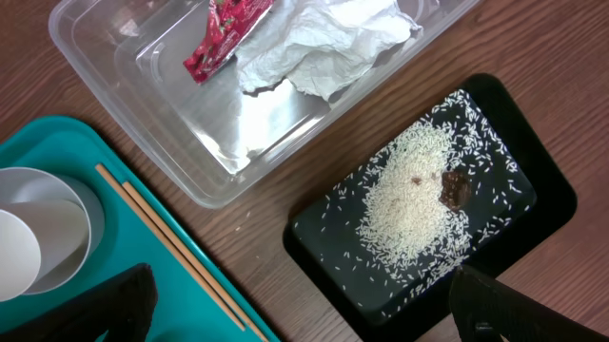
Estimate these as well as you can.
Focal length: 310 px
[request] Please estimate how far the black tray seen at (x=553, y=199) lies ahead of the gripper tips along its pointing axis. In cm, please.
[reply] 23.0 cm along the approach axis.
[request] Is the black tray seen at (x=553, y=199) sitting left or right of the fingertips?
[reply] Right, that's it.
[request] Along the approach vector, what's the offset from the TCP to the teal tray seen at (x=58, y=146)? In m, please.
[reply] About 0.226 m along the axis.
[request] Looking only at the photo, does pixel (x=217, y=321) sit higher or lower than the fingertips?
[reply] Pixel (x=217, y=321) is lower in the photo.
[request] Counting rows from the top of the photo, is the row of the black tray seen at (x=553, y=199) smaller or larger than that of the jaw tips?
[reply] The row number is smaller for the black tray seen at (x=553, y=199).
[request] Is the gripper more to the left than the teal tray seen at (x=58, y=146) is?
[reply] nope
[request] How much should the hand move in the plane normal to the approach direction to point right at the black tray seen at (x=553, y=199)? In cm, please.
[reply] The gripper should go 28.2 cm right and 10.2 cm down.
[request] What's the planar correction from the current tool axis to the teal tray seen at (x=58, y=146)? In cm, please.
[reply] To line the gripper up with the teal tray seen at (x=58, y=146) in its own frame, it should move 25.6 cm left and 4.0 cm down.
